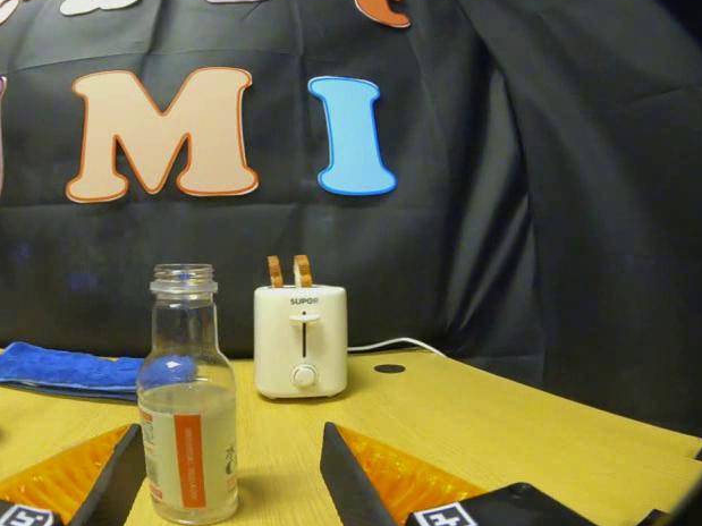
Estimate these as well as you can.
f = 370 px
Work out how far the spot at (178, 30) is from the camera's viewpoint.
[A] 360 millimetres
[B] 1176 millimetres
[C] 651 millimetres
[C]

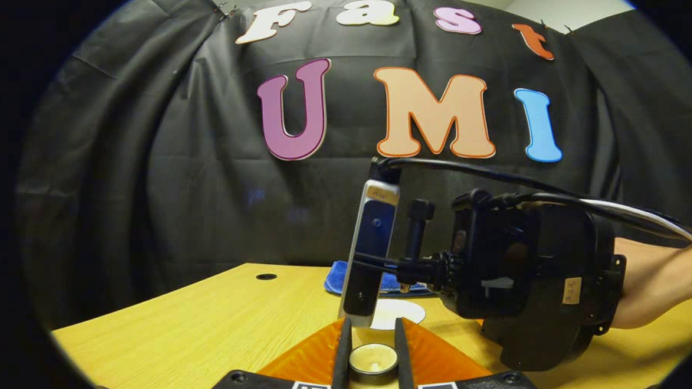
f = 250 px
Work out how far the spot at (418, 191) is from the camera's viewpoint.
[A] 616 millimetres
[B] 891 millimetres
[A]

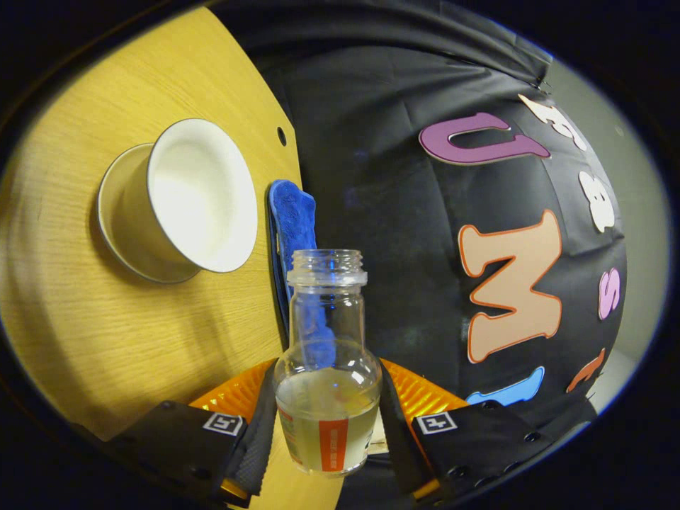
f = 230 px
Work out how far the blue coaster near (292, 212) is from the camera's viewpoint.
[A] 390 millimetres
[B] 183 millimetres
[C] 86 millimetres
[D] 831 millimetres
[A]

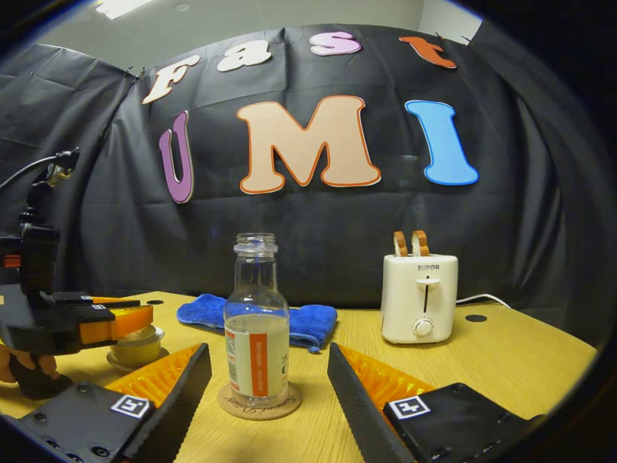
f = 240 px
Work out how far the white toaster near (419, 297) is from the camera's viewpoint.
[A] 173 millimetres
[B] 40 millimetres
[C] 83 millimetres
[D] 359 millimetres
[D]

